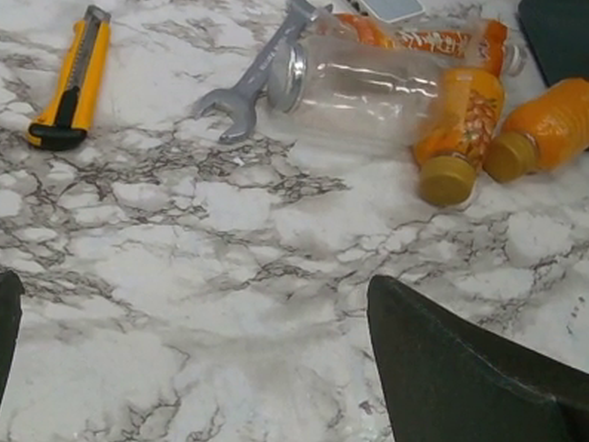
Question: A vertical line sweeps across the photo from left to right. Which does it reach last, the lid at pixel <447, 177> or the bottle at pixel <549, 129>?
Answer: the bottle

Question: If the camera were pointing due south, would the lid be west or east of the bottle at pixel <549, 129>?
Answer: east

